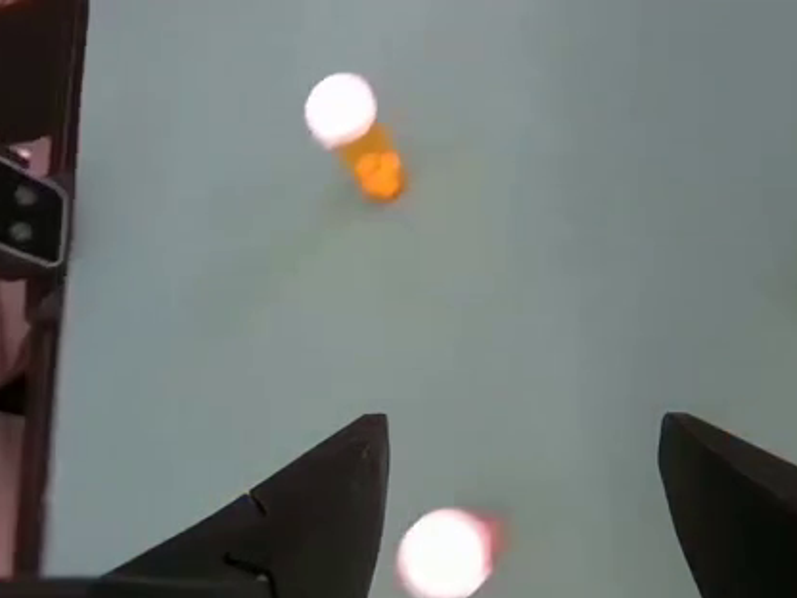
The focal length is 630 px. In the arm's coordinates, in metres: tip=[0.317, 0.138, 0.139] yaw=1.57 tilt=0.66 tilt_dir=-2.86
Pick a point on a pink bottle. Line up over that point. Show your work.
Pink bottle: at (445, 554)
Going straight down, the gripper lands at: (588, 485)
Gap right in the picture ≈ -0.040 m
Gap up in the picture ≈ -0.023 m
Picture right, in the arm's axes = (cos(yaw), sin(yaw)) = (cos(1.57), sin(1.57)) = (0.001, 1.000)
Picture up, in the arm's axes = (-sin(yaw), cos(yaw)) = (-1.000, 0.001)
Move = gap right × picture right + gap up × picture up = -0.040 × (0.001, 1.000) + (-0.023) × (-1.000, 0.001) = (0.023, -0.040) m
Target = tip + move = (0.317, 0.138) + (0.023, -0.040) = (0.340, 0.098) m
Length of the move = √(0.023² + (-0.040)²) = 0.046 m
Lined up to begin with (within 0.02 m)? 0.046 ≥ 0.02, so no
